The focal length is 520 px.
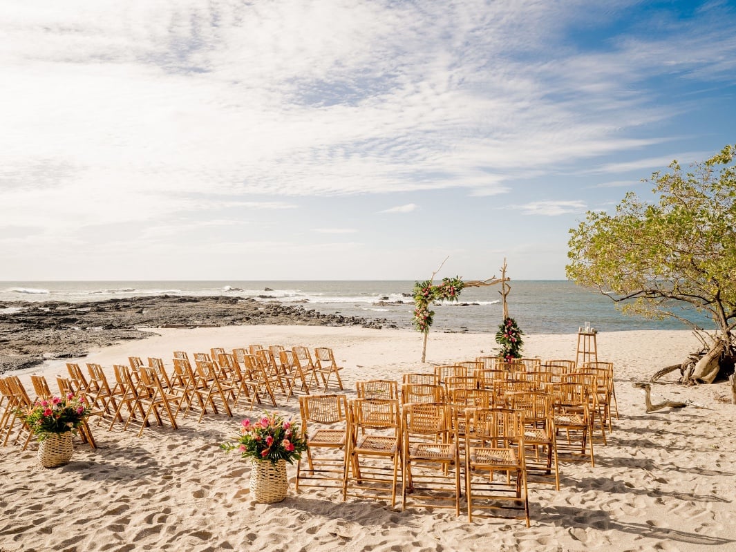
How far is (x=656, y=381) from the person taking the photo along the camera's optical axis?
41.2 ft

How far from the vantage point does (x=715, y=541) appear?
4.26 metres

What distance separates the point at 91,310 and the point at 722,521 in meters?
42.7

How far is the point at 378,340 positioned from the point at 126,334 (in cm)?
1224

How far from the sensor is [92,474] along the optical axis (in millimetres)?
5942

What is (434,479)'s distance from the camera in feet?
18.9

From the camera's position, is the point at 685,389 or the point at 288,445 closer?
the point at 288,445

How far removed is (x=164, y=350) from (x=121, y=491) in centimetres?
1417

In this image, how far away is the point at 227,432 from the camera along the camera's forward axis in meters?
7.78

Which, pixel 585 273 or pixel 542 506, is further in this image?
pixel 585 273

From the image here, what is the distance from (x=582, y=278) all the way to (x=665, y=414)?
17.4ft

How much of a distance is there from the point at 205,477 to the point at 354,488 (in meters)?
1.75

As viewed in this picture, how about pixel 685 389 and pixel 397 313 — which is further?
pixel 397 313

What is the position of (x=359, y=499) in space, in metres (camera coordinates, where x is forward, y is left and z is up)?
(5.22, 0.09, -2.25)

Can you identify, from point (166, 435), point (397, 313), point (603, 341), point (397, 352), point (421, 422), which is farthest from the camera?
point (397, 313)

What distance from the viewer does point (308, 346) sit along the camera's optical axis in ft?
66.8

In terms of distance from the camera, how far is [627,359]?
53.3 feet

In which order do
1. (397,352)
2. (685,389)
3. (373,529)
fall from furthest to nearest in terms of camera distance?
(397,352)
(685,389)
(373,529)

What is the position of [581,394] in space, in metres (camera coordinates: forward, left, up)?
(7.04, -2.88, -1.60)

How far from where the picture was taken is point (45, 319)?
3086 cm

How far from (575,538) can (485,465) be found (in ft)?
2.93

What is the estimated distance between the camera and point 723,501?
5034 mm

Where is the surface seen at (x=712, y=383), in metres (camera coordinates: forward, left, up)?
(12.14, -7.97, -2.50)
